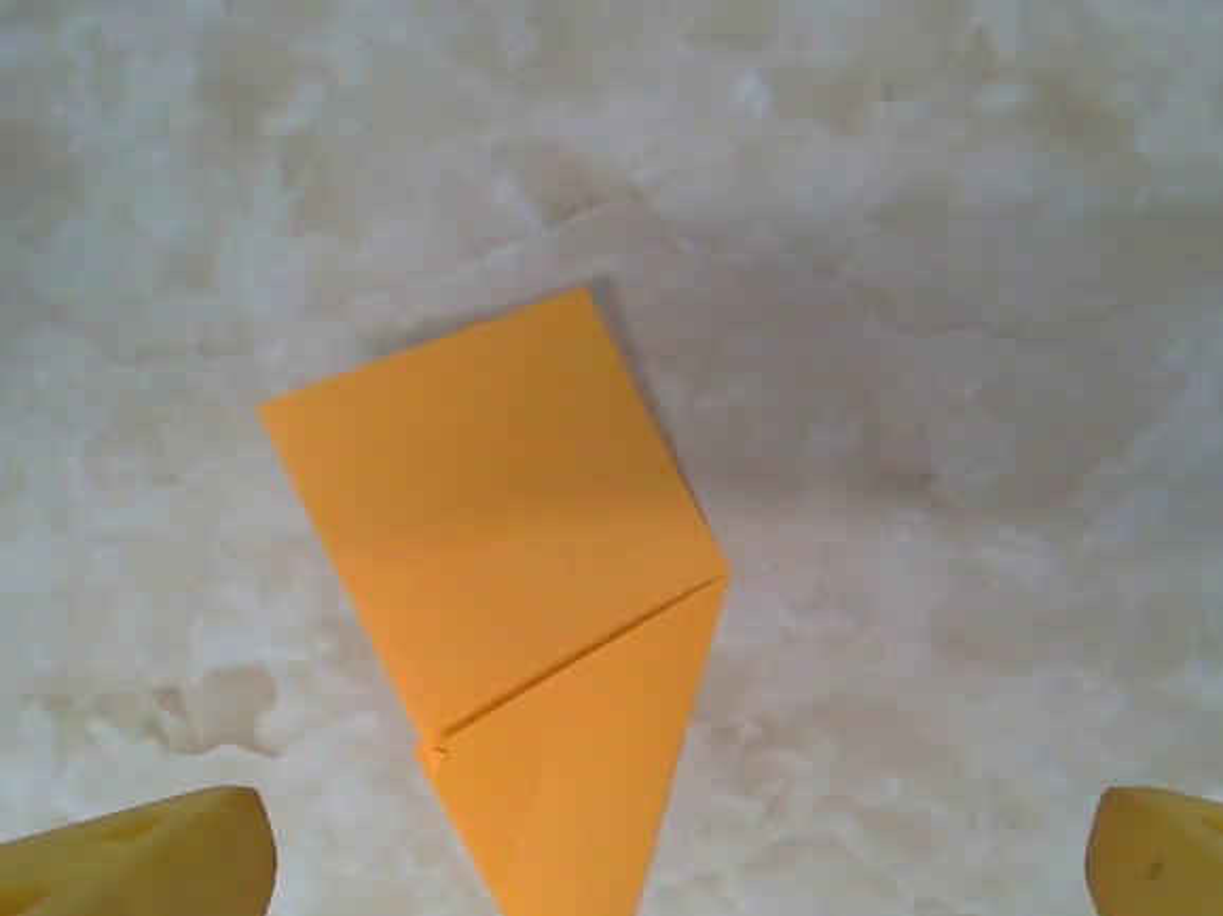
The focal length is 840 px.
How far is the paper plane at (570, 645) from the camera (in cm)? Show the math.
True size ≈ 9.6 cm
Endpoints: (410, 720), (727, 573)
Size in the image = √((727 − 410)² + (720 − 573)²) = 349 px
Depth = focal length × true size ÷ size in the image = 840 × 9.6 ÷ 349 = 23.1 cm
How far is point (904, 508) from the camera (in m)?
0.242
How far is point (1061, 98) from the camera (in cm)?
26.2
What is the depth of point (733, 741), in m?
0.234
